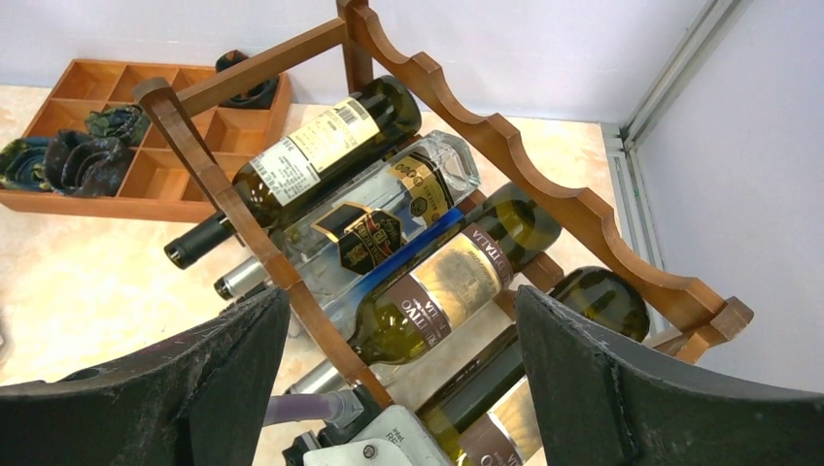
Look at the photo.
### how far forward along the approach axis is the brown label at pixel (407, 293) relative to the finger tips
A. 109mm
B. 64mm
A.

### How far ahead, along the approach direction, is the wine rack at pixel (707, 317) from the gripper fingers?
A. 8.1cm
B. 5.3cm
B.

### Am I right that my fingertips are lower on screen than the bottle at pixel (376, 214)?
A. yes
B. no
A.

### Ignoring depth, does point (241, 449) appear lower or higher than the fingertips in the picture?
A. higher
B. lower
B.

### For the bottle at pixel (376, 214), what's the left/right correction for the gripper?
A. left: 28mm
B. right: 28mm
A.

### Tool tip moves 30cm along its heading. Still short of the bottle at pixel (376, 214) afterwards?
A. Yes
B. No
B.

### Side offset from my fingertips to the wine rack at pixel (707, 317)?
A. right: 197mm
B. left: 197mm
A.

